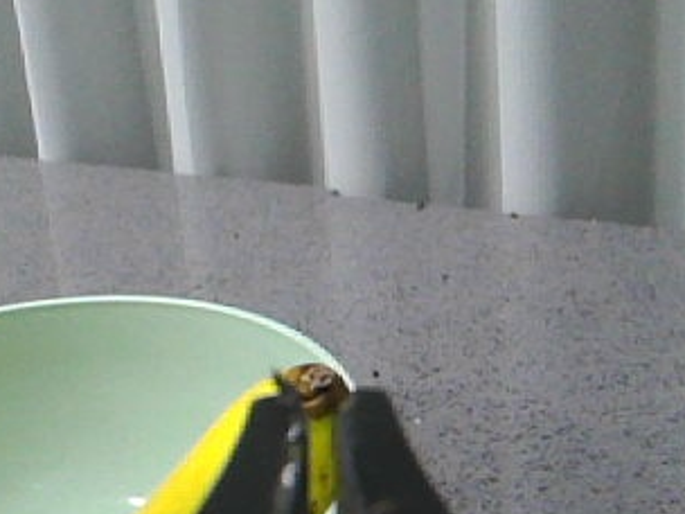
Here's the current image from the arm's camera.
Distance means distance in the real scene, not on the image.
**Estimate the distance that separates the spot at pixel [185, 89] and the spot at pixel [442, 111]. Round it. Don't use digits.**
twenty centimetres

**Measure the straight-line distance from the spot at pixel [163, 100] to the spot at pixel [95, 350]. Round it. Don't use digits.**
fifty centimetres

**What distance is there between the spot at pixel [683, 501] and the spot at pixel [659, 244]? Round it. Don't use digits.**
twenty-six centimetres

